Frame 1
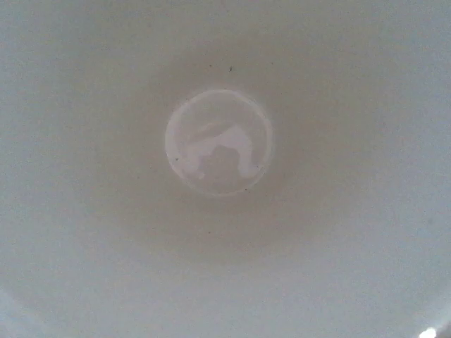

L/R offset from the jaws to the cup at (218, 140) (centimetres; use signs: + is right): -0.2
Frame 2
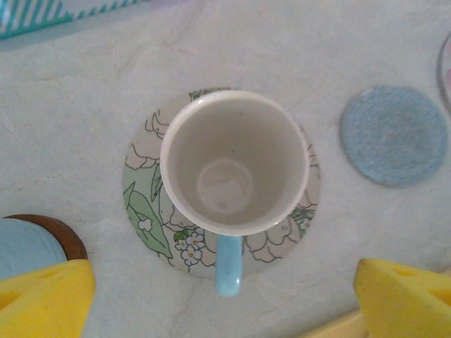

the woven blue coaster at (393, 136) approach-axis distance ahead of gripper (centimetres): 19.0
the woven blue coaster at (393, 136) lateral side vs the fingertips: right
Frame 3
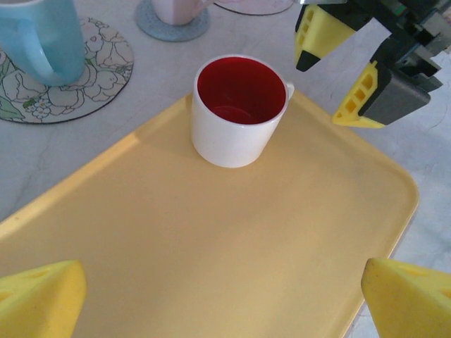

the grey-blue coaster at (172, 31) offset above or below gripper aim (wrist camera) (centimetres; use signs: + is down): -7.7
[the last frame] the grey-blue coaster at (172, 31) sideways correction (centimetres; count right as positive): -6.6
